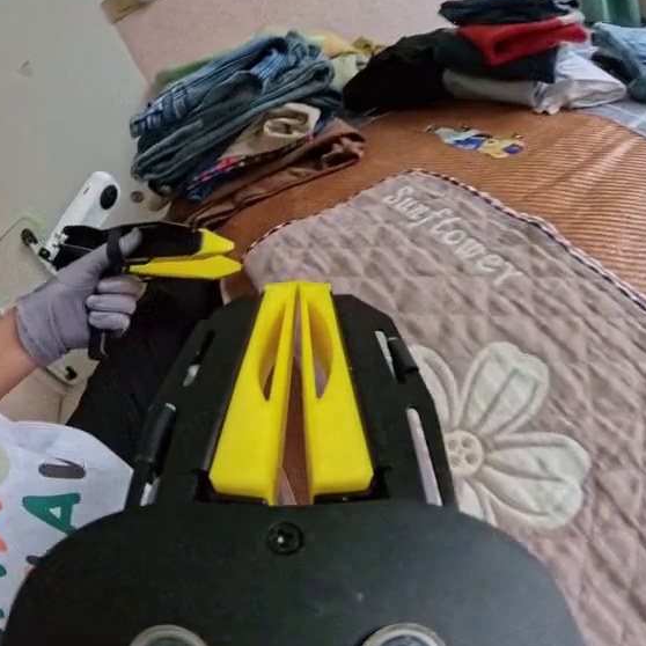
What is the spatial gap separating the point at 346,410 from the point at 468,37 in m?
0.704

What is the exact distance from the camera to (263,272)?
39.2 centimetres

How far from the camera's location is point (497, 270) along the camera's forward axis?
0.910ft

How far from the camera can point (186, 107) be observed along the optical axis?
42.5cm

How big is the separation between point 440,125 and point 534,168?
0.733 feet

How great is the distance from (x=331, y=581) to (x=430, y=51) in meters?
0.813

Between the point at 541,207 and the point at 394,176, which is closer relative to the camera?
the point at 541,207

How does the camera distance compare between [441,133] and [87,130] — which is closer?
[441,133]

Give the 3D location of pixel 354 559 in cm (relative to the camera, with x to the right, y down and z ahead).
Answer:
(0.5, 3.9, 4.6)

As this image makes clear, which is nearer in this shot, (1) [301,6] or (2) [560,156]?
(2) [560,156]

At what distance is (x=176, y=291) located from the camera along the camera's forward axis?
0.461m

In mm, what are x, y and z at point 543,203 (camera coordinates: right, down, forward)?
(264, -136, 319)

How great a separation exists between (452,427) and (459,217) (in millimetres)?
235

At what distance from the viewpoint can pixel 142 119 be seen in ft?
1.411

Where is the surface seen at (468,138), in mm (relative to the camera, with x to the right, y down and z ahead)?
(242, -297, 451)

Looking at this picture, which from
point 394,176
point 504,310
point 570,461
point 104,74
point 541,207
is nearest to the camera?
point 570,461

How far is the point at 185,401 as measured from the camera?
0.075 m

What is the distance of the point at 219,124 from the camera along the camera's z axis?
45.4cm

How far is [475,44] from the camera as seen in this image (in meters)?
0.415

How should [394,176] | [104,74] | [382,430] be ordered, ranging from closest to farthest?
[382,430], [394,176], [104,74]

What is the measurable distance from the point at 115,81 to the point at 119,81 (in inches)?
0.67

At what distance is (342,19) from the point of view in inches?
33.80

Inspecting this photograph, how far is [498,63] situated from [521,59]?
5.2 centimetres
